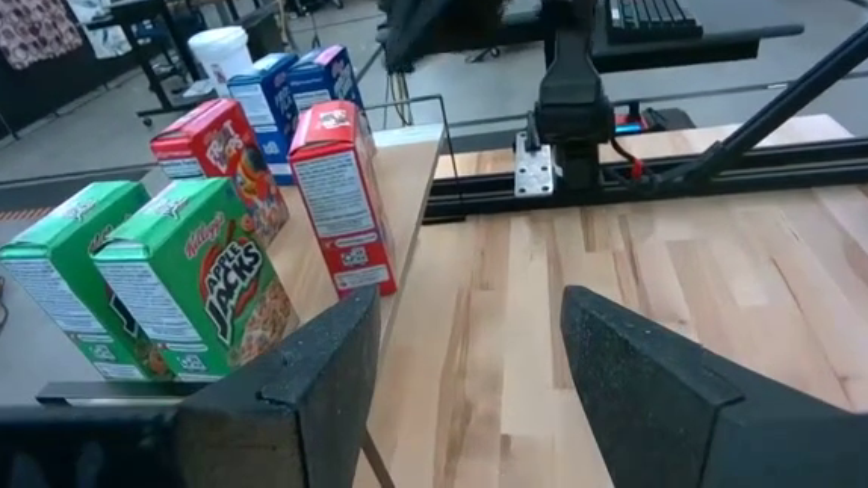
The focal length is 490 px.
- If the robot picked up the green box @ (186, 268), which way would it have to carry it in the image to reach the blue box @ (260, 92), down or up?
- Up
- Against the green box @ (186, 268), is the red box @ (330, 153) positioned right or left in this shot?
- Right
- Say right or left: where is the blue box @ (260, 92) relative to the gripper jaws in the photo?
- Left
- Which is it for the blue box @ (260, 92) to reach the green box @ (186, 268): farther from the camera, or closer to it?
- Closer
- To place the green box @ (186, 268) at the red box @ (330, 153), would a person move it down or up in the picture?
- Up
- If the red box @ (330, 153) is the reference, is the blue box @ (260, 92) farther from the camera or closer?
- Farther
